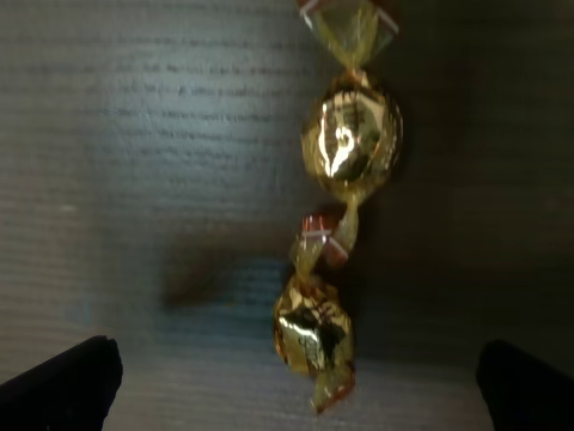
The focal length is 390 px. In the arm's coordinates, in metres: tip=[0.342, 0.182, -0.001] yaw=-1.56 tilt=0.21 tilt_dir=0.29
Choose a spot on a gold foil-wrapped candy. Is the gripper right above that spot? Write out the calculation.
Gold foil-wrapped candy: at (311, 319)
Spot straight below the gripper: (308, 339)
Gap right in the picture: about 0.001 m
Gap up in the picture: about 0.007 m
Picture right, in the arm's axes = (cos(yaw), sin(yaw)) = (cos(-1.56), sin(-1.56)) = (0.011, -1.000)
Picture up, in the arm's axes = (-sin(yaw), cos(yaw)) = (1.000, 0.011)
Move = gap right * picture right + gap up * picture up = 0.001 * (0.011, -1.000) + 0.007 * (1.000, 0.011) = (0.007, -0.001) m
Goal = tip + move = (0.342, 0.182) + (0.007, -0.001) = (0.349, 0.181) m
Distance to move = sqrt(0.007^2 + (-0.001)^2) = 0.007 m
Lined up (within 0.02 m)? 0.007 < 0.02, so yes
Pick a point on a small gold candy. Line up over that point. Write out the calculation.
Small gold candy: at (353, 126)
Spot straight below the gripper: (308, 339)
Gap right in the picture: about 0.009 m
Gap up in the picture: about 0.053 m
Picture right, in the arm's axes = (cos(yaw), sin(yaw)) = (cos(-1.56), sin(-1.56)) = (0.011, -1.000)
Picture up, in the arm's axes = (-sin(yaw), cos(yaw)) = (1.000, 0.011)
Move = gap right * picture right + gap up * picture up = 0.009 * (0.011, -1.000) + 0.053 * (1.000, 0.011) = (0.053, -0.008) m
Goal = tip + move = (0.342, 0.182) + (0.053, -0.008) = (0.395, 0.174) m
Distance to move = sqrt(0.053^2 + (-0.008)^2) = 0.054 m
Lined up already (within 0.02 m)? 0.054 >= 0.02, so no
